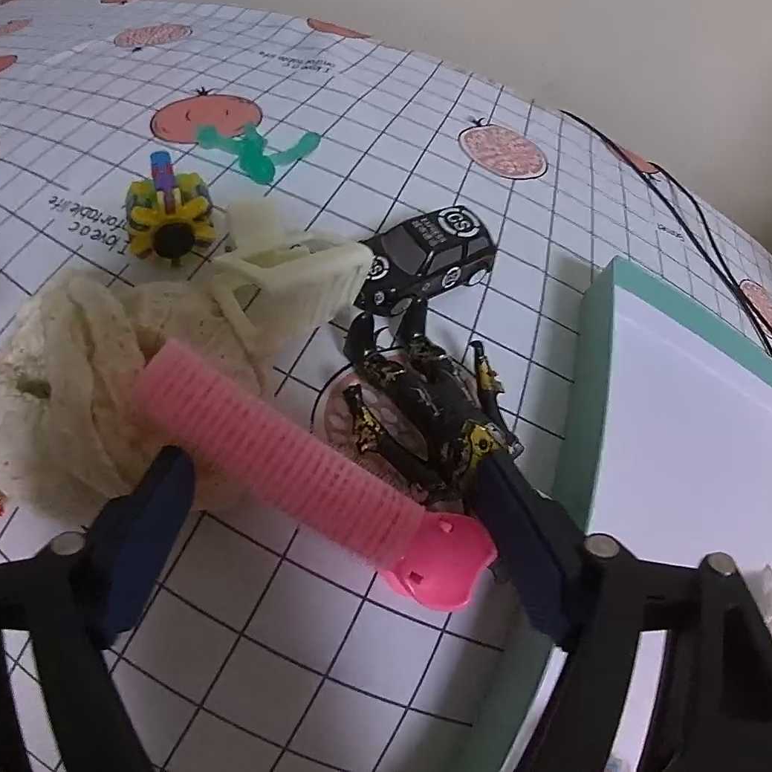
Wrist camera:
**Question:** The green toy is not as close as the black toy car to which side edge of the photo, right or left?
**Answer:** right

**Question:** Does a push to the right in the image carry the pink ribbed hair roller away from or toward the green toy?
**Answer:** away from

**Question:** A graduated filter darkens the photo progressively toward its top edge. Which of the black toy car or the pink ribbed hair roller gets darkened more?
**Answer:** the black toy car

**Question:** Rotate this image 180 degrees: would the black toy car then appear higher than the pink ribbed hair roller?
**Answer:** no

